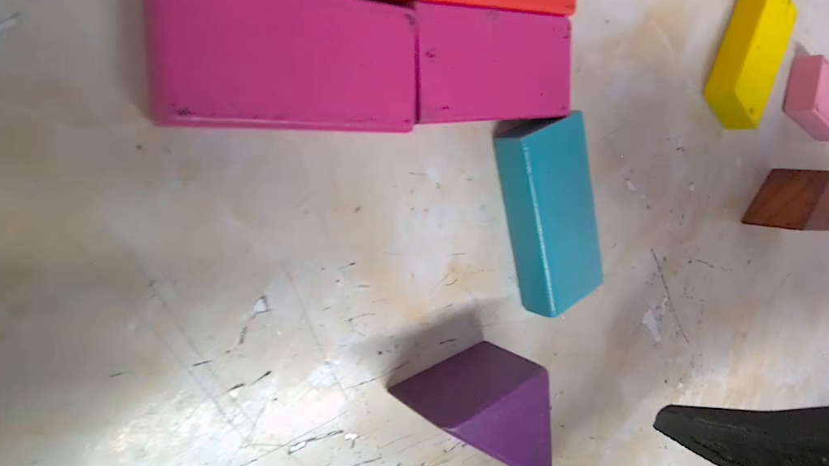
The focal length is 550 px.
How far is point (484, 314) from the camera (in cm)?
19.0
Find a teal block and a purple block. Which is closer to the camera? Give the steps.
Teal block: at (544, 161), depth ≈ 17.5 cm
Purple block: at (261, 52), depth ≈ 11.7 cm
Comparison: 11.7 < 17.5
Closer: purple block
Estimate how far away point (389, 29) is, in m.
0.134
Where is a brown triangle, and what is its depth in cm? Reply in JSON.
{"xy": [793, 202], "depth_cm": 28.6}
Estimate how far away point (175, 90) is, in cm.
10.8
